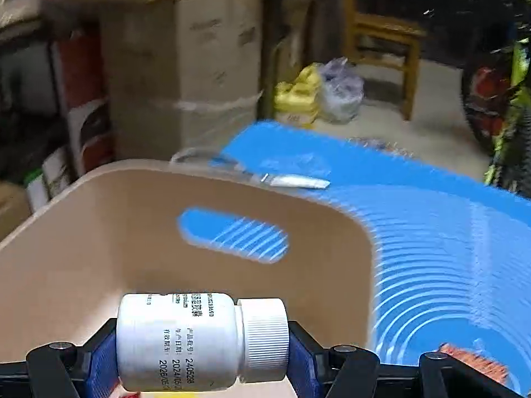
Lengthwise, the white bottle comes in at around 5.0 cm.
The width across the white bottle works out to 3.0 cm.
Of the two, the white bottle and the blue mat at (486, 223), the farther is the blue mat.
